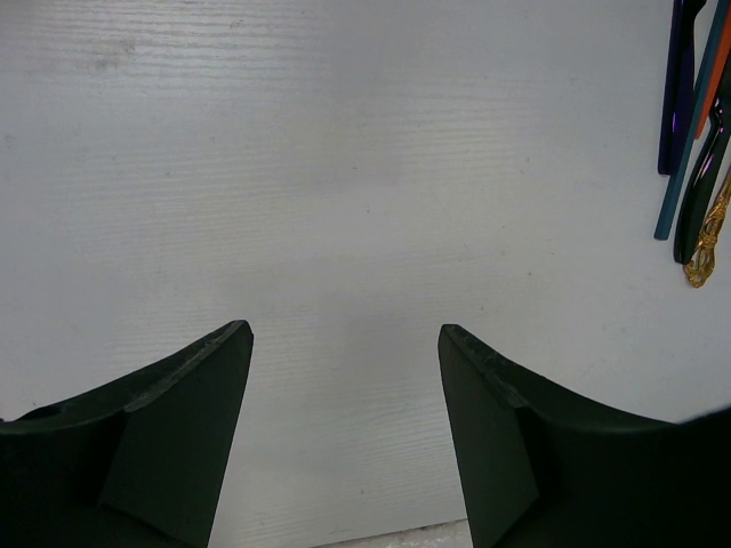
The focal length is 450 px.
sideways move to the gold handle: Right 0.248 meters
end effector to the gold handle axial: 0.128 meters
